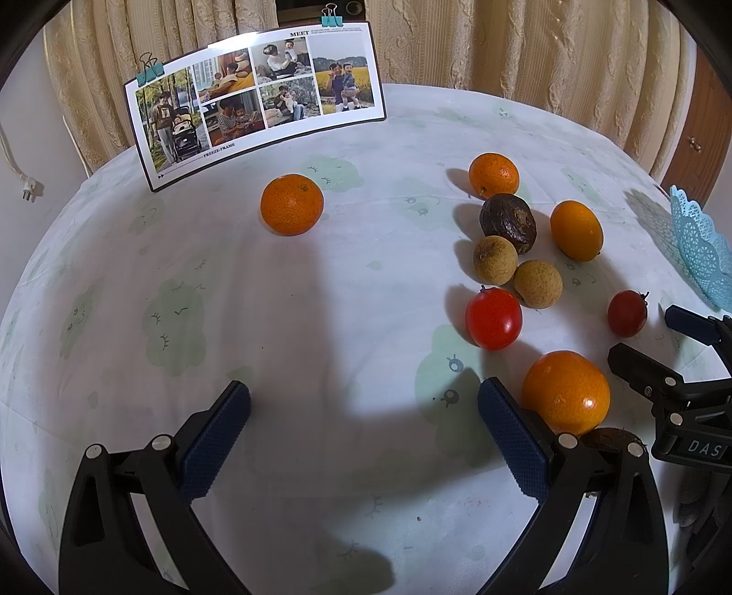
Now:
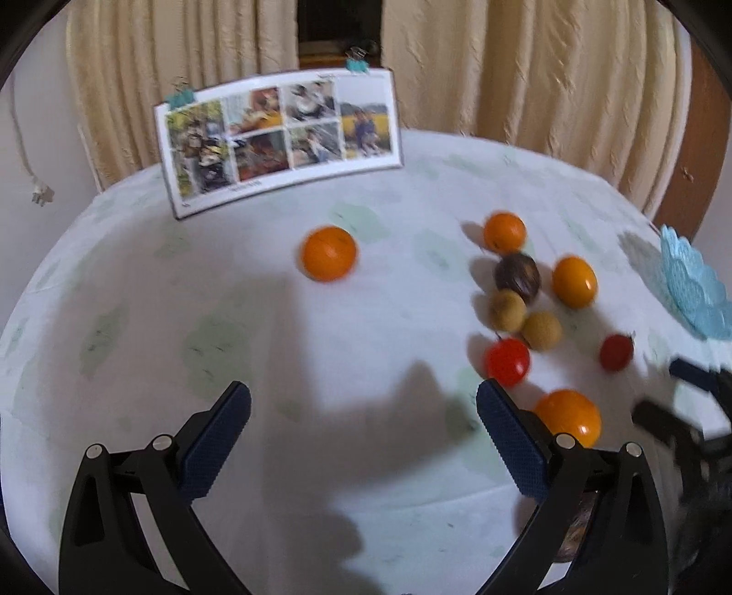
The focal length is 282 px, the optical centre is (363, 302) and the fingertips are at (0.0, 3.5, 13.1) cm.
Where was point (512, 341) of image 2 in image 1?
[500, 292]
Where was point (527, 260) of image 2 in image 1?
[518, 202]
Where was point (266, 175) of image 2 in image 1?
[240, 137]
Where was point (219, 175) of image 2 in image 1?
[192, 142]
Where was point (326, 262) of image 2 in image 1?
[286, 212]
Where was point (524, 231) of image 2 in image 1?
[516, 175]
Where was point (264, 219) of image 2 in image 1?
[234, 179]
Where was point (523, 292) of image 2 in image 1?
[514, 238]
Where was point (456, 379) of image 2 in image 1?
[432, 338]
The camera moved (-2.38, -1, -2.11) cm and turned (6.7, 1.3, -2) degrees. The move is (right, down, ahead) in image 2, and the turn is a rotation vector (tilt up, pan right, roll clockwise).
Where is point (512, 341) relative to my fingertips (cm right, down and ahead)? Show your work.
In image 1: (500, 292)
Lens distortion: too large to triangulate
Estimated depth ~ 13.8 cm
Right of the camera ~ 8.2 cm
Down from the camera ~ 2.1 cm
Offset = (right, down, depth) - fingertips = (8.2, 2.1, 13.8) - (0.0, 3.5, 13.1) = (8.2, -1.4, 0.7) cm
Would the fingertips close on that exact spot? no
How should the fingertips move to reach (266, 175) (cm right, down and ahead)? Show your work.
In image 1: (240, 137)
Lens distortion: too large to triangulate
Estimated depth ~ 28.4 cm
Right of the camera ~ -11.0 cm
Down from the camera ~ -14.3 cm
Offset = (right, down, depth) - fingertips = (-11.0, -14.3, 28.4) - (0.0, 3.5, 13.1) = (-11.0, -17.8, 15.3) cm
Would the fingertips close on that exact spot? no
